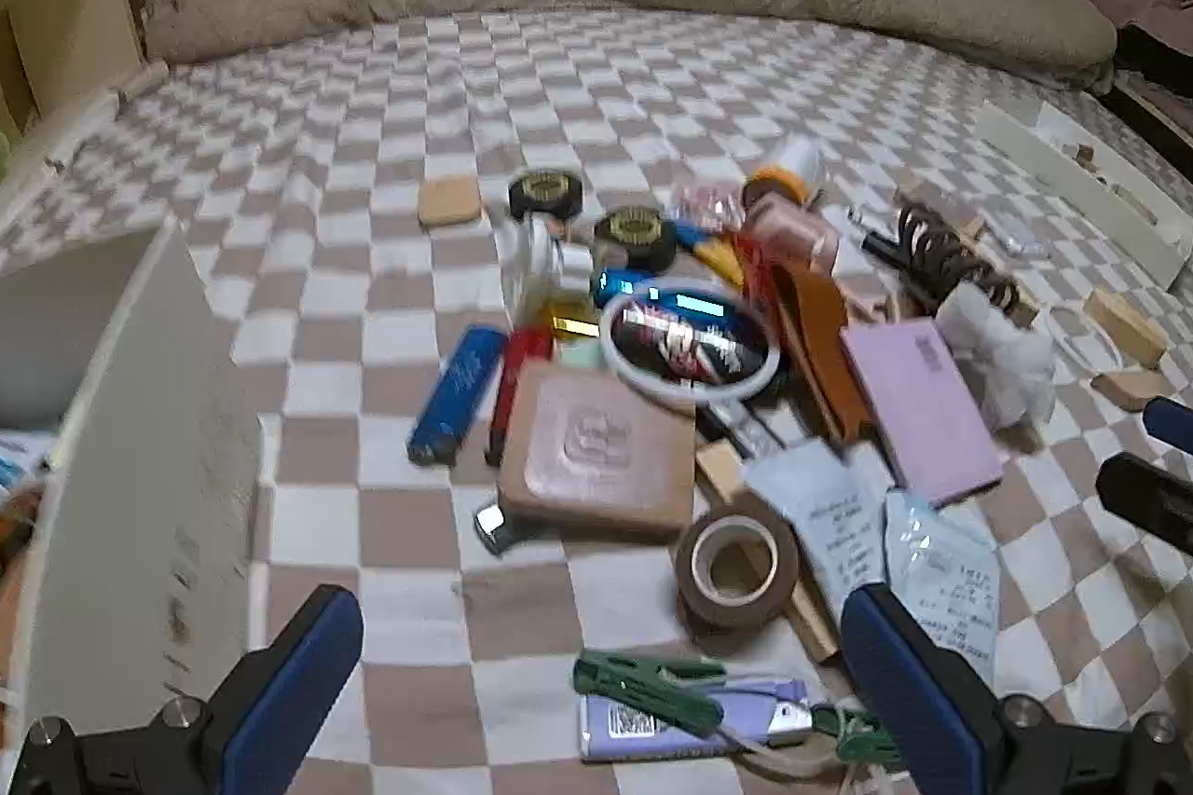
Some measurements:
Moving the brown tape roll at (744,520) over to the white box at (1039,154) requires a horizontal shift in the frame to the right.
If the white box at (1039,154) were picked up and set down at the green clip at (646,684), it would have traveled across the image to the left.
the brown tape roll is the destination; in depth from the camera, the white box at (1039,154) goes closer
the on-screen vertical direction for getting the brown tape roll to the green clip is down
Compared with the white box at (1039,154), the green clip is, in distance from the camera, closer.
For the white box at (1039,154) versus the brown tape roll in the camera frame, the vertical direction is up.
